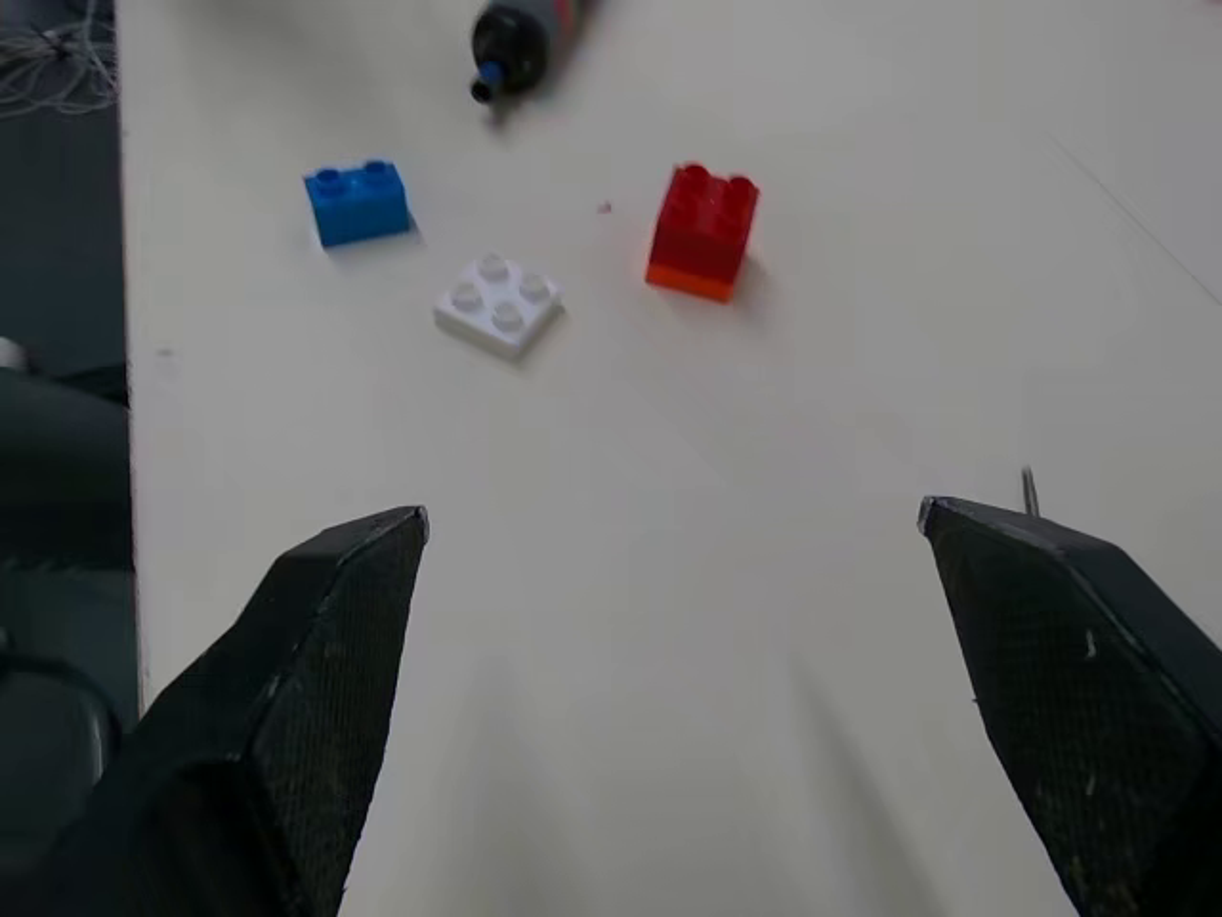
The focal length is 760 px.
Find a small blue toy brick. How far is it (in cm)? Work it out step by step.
Position in the image: (358, 205)
Endpoints: (313, 210), (403, 192)
Span in the image = sqrt((403 - 313)^2 + (210 - 192)^2) = 92 px
Real span: about 3.1 cm
Distance = focal length * real span / span in the image = 760 * 3.1 / 92 = 25.6 cm
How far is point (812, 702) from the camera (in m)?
0.201
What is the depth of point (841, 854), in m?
0.182
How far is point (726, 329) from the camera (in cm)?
27.5
